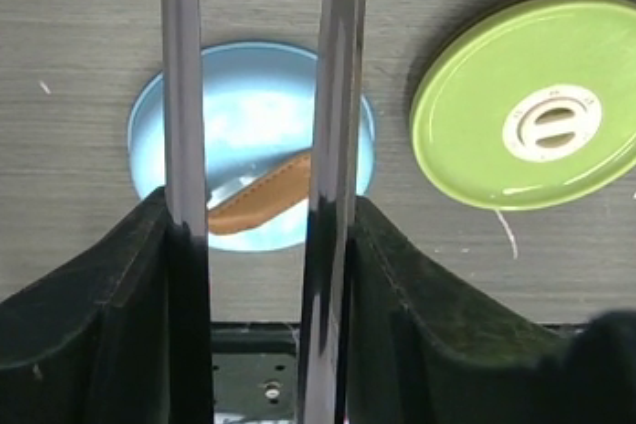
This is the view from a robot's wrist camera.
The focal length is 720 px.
What is the depth gap between the gripper fingertips and the green lid near (556, 92), along the approach direction only? Measure in mm. Tell me briefly.
120 millimeters ahead.

Would you need to slide right to line up with the green lid near (556, 92)? Reply YES or NO.
YES

